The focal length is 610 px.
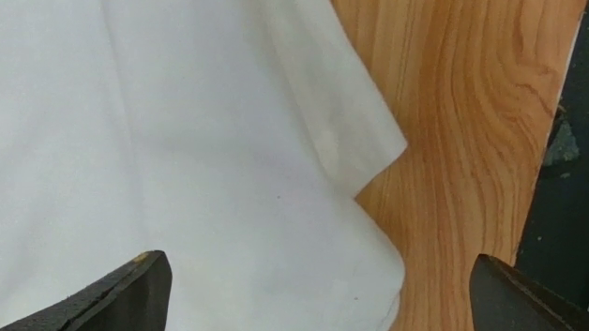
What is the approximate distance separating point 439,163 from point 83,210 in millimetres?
155

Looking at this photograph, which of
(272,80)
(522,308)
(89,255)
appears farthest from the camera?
(89,255)

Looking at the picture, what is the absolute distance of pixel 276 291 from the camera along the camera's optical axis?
0.258m

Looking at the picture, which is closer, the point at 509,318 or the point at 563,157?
the point at 509,318

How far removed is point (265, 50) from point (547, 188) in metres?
0.119

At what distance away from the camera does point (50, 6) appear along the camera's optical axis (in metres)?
0.234

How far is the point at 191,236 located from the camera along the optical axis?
26.0 centimetres

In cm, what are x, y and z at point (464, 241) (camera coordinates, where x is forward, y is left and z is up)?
(22.9, -6.5, -2.9)

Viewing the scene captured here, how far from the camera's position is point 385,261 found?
9.03 inches

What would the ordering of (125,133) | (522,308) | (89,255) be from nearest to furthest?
(522,308) → (125,133) → (89,255)

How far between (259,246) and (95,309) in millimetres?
152

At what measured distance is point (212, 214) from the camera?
0.253 meters

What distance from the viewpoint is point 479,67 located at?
0.202m

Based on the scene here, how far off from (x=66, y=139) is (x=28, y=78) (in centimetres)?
2.8

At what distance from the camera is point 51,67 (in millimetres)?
245

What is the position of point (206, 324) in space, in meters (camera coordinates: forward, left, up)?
(0.273, 0.039, -0.072)

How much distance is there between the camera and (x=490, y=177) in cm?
21.6

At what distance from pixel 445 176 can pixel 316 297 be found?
75mm

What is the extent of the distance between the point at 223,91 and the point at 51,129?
80 mm

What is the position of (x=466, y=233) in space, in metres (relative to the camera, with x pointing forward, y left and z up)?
(0.228, -0.066, -0.026)

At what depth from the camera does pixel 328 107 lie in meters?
0.220

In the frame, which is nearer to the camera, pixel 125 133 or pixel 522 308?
pixel 522 308

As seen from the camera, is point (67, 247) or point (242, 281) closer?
point (242, 281)
